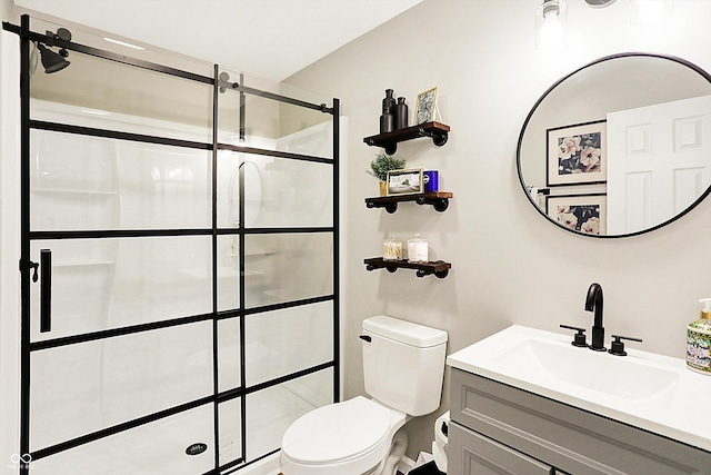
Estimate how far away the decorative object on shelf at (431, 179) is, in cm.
179.9
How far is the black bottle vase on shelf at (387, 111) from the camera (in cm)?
198.8
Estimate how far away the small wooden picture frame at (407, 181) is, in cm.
187.3
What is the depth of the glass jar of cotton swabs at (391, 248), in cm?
198.1
